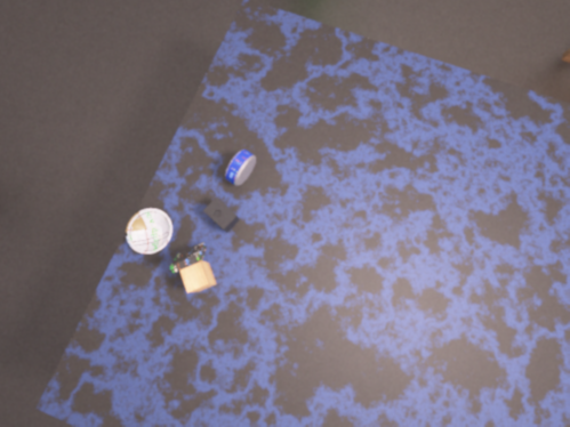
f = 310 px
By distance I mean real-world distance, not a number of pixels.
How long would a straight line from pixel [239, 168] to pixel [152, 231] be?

26 centimetres.

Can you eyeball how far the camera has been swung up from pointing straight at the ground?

13 deg.

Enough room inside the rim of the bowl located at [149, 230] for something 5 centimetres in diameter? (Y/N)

Y.

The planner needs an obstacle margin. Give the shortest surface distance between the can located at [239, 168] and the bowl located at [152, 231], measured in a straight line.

16 centimetres.

